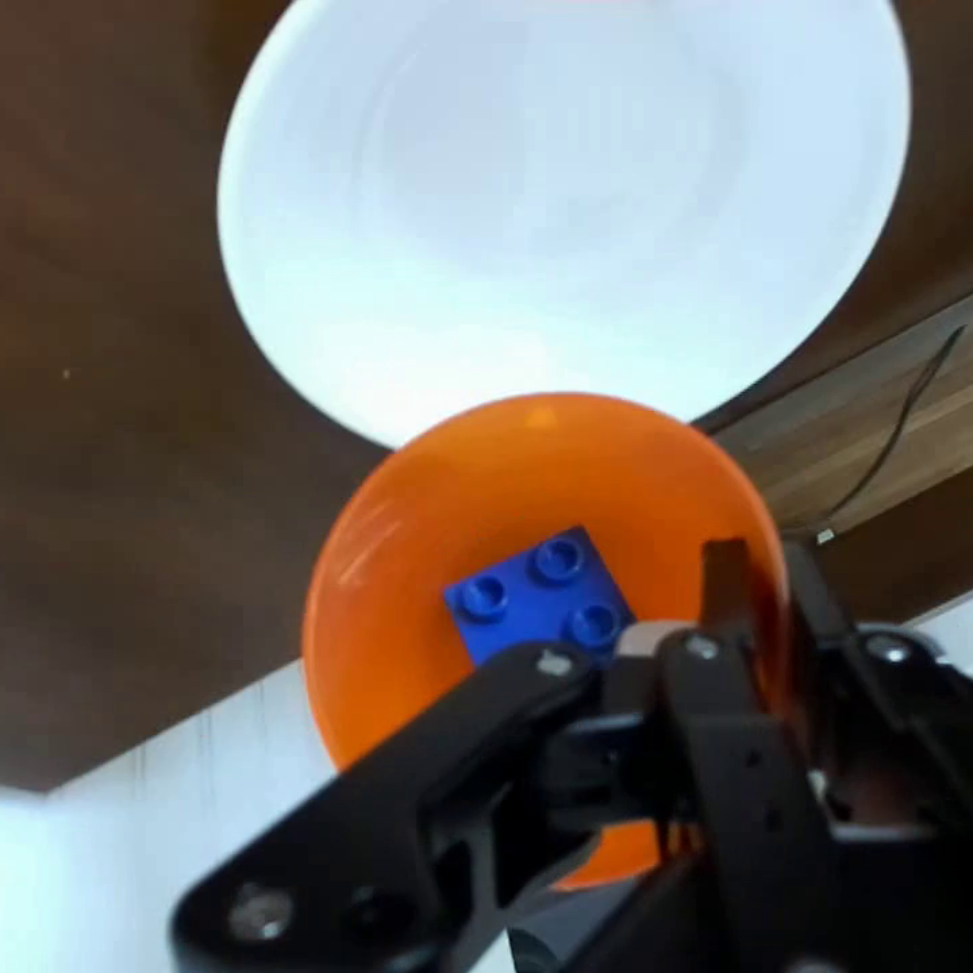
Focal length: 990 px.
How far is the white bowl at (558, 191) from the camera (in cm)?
20.0
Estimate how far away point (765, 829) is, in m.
0.087
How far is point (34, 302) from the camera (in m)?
0.213
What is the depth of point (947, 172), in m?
0.253
